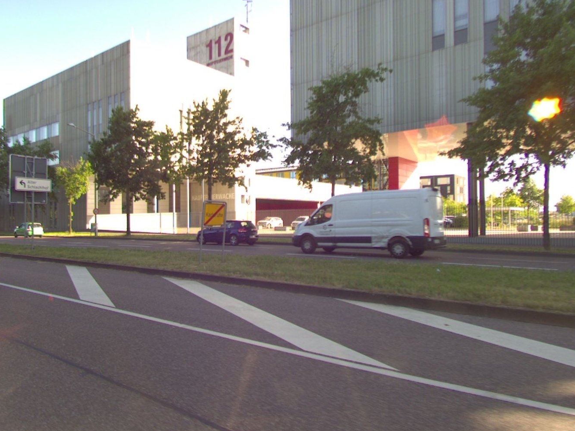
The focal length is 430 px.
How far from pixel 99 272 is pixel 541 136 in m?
18.5

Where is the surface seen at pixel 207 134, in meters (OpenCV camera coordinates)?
(-5.74, -5.64, 30.37)

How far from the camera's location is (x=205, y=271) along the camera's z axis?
9.71m

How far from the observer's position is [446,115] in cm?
2837

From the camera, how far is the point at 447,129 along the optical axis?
29.9 meters

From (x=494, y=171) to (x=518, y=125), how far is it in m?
2.50

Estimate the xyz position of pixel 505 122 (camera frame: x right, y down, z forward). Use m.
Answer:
(8.66, -3.64, 18.54)

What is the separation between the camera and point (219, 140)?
29.1 metres

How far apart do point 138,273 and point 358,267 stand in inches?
215

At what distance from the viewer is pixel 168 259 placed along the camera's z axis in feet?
41.3

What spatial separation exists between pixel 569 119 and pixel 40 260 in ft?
68.0

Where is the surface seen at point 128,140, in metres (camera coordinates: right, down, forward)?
(-12.86, -5.93, 33.52)

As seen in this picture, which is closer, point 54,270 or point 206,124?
point 54,270

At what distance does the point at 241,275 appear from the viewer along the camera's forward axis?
931 cm

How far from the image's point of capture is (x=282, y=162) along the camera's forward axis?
1059 inches

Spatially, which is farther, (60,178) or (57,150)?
(57,150)

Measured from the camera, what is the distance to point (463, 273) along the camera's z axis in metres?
8.76

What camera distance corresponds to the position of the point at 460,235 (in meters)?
14.8

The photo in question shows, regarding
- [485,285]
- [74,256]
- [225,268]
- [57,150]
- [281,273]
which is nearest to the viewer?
[485,285]

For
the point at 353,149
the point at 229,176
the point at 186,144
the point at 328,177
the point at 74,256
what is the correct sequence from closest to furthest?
the point at 74,256 < the point at 353,149 < the point at 328,177 < the point at 186,144 < the point at 229,176

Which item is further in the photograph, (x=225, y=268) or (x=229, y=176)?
(x=229, y=176)

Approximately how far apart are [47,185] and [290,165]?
1446 centimetres

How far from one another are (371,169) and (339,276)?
56.3 ft
